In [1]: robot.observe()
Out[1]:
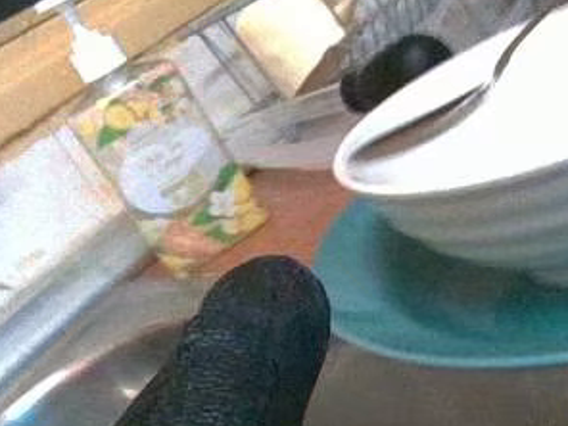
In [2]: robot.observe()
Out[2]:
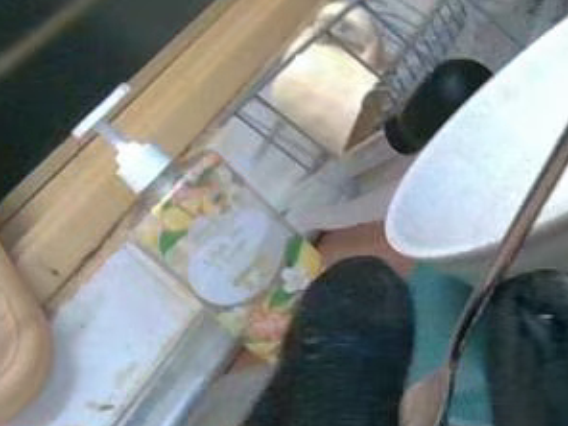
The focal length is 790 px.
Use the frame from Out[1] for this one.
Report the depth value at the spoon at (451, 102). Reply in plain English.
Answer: Approximately 12.7 in.
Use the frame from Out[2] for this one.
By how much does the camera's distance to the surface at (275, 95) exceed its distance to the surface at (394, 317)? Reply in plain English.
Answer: By about 20.2 in.
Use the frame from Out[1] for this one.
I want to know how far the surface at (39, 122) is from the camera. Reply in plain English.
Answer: 23.0 in from the camera.
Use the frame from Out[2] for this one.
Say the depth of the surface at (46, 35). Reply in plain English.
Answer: Estimated at 27.4 in.
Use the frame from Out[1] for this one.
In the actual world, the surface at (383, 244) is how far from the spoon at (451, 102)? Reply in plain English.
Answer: Straight line: 2.7 in.
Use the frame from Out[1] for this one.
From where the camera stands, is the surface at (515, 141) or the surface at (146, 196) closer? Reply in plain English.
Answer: The surface at (515, 141) is closest.
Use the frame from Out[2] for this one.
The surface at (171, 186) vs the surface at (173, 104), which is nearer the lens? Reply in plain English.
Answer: The surface at (171, 186), I think.
